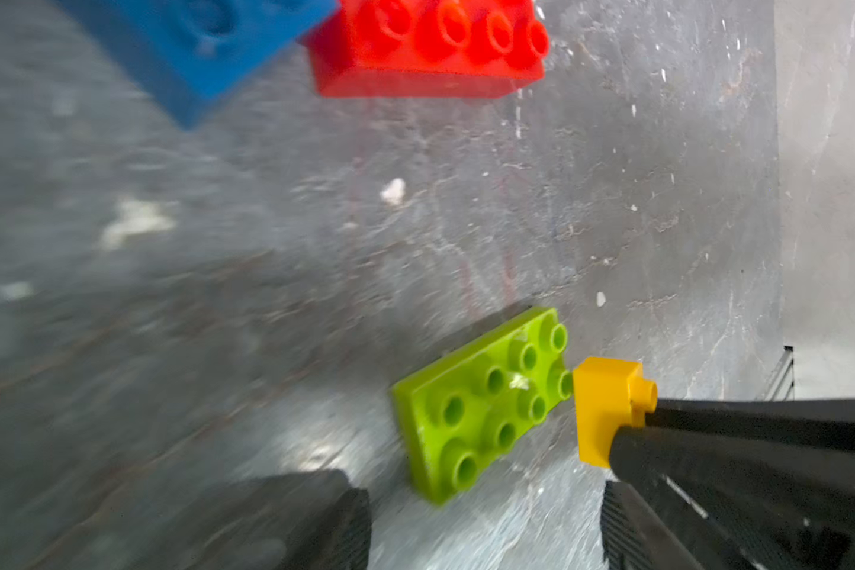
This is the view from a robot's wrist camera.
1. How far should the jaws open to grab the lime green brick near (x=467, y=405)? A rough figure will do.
3 cm
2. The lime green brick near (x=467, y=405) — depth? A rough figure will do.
11 cm
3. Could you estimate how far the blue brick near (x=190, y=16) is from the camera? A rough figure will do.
6 cm
